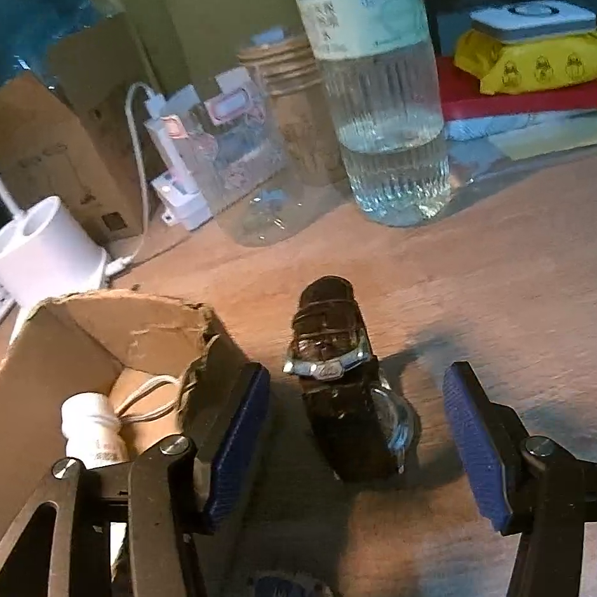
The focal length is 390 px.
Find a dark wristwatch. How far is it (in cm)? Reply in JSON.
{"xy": [343, 392], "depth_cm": 10.9}
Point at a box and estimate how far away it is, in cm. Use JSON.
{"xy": [64, 354], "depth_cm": 16.1}
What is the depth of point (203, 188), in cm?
21.8
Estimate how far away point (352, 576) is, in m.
0.110
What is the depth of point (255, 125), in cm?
19.4
